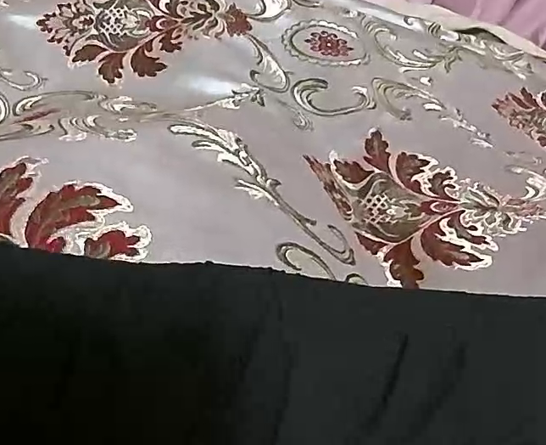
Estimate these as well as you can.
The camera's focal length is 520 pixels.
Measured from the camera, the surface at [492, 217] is 35.9 centimetres away.
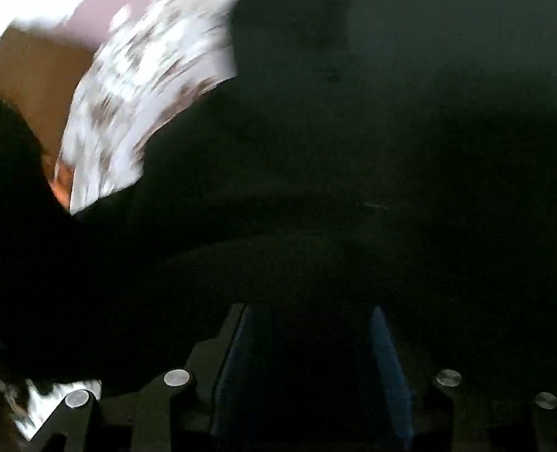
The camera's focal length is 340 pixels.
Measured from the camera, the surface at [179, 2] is 65.3 centimetres away.
